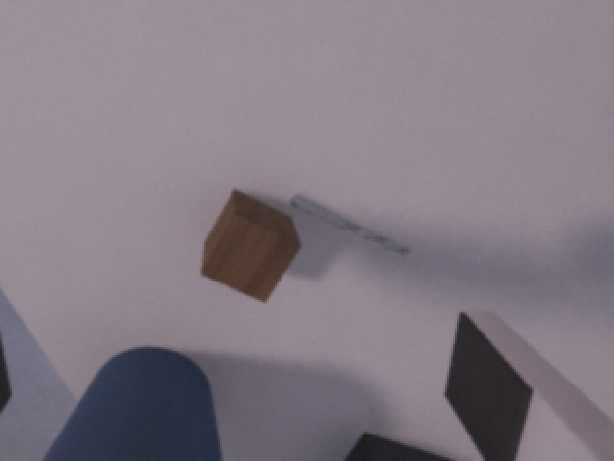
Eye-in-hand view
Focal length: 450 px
Q1. From this vantage point, how far off is the block at (x=250, y=246)?
A1. 0.178 m

Q2. Relative to the camera, is the point at (x=548, y=275) farther off than the point at (x=232, y=126)? Return a boolean.
A2. true

Q3. Which is at less depth: the point at (x=50, y=263) or the point at (x=430, y=379)?
A3. the point at (x=50, y=263)

Q4. Which one is less deep in the scene, the point at (x=516, y=263) or the point at (x=191, y=120)?
A4. the point at (x=191, y=120)

Q5. From the point at (x=548, y=275), how far is the block at (x=250, y=246)?
A5. 0.156 m

Q6. Depth to the point at (x=310, y=432), please.
A6. 0.268 m

